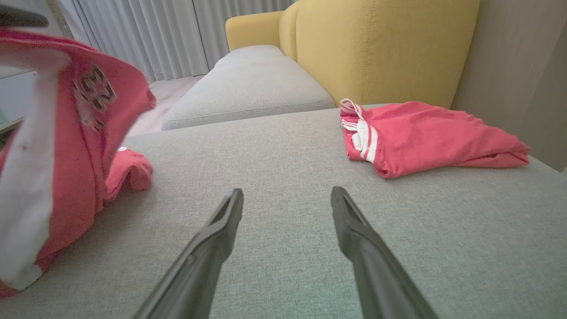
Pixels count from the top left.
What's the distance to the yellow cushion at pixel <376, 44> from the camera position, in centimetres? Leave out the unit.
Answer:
52.9
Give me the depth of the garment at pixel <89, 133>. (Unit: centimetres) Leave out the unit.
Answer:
18.8
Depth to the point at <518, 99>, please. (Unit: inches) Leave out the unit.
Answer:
18.6
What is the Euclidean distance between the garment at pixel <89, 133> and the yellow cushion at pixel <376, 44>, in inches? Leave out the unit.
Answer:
23.6
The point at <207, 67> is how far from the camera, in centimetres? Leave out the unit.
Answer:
352.7
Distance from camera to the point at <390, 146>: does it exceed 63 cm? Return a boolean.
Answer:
False
